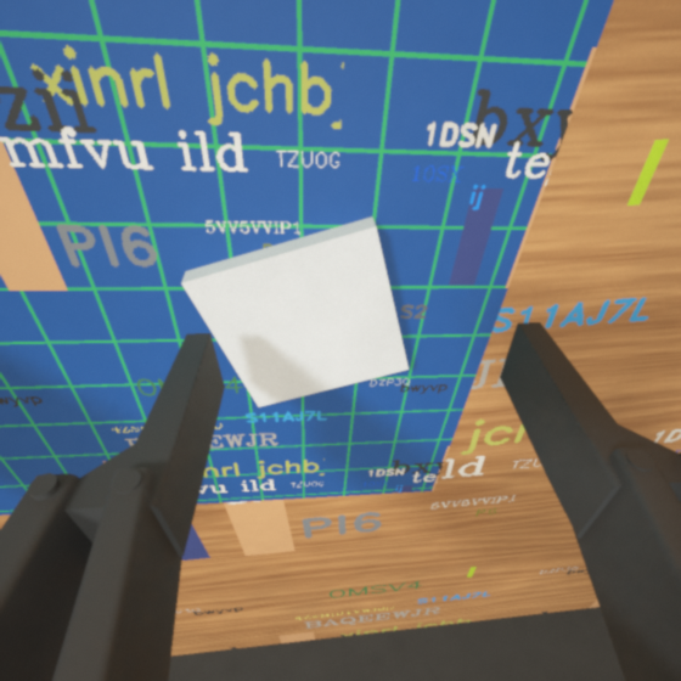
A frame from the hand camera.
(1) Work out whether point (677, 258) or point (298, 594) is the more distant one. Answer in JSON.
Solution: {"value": "point (298, 594)"}
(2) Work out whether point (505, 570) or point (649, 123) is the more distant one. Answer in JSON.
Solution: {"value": "point (505, 570)"}
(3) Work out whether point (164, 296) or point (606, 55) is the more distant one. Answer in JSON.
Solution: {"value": "point (164, 296)"}
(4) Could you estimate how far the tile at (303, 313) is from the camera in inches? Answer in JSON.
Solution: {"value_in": 5.1}
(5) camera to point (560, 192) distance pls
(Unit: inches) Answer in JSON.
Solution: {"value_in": 4.7}
